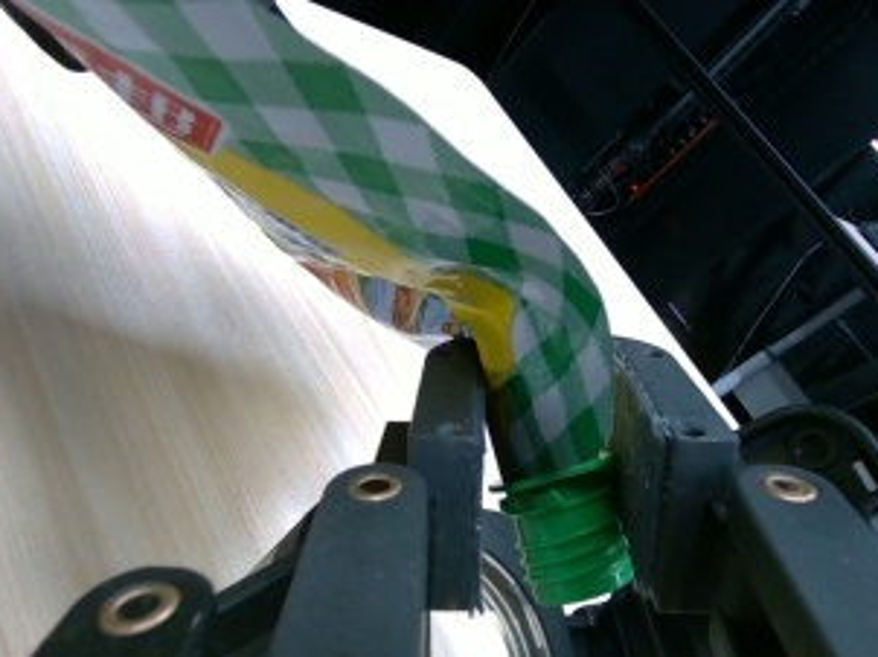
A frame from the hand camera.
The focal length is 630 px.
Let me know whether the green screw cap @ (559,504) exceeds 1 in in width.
nope

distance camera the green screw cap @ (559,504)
3.7 in

